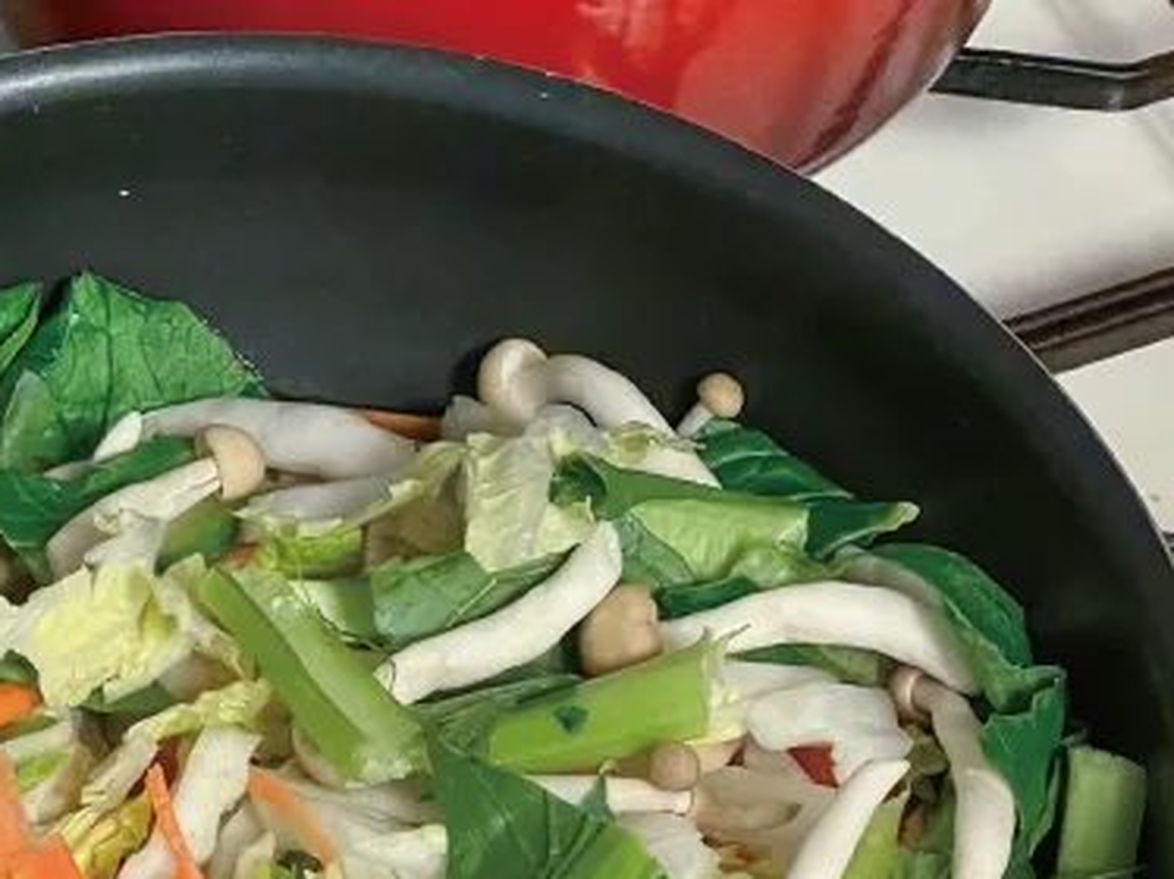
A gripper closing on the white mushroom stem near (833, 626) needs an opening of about 0.9 cm.
